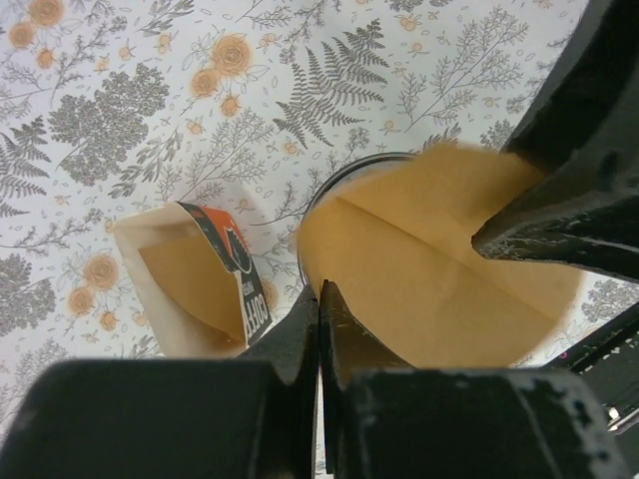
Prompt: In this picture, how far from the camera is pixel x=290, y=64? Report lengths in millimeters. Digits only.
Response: 422

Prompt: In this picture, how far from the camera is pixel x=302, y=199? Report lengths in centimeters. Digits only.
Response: 42.2

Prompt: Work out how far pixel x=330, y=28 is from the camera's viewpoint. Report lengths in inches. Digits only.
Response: 16.5

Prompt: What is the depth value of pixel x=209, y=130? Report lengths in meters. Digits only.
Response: 0.427

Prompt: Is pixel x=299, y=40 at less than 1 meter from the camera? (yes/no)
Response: yes

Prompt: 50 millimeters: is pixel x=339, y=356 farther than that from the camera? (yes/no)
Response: yes

